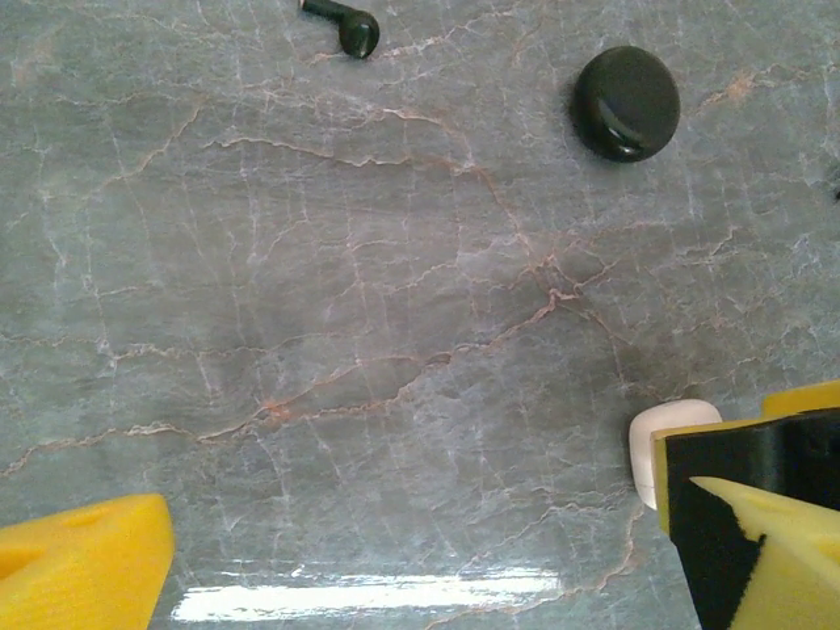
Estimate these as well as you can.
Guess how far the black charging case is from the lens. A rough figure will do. The z-distance from the camera to the black charging case is 22 cm.
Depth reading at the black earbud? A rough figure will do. The camera is separated from the black earbud by 20 cm.
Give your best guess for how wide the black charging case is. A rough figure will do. The real width of the black charging case is roughly 5 cm.
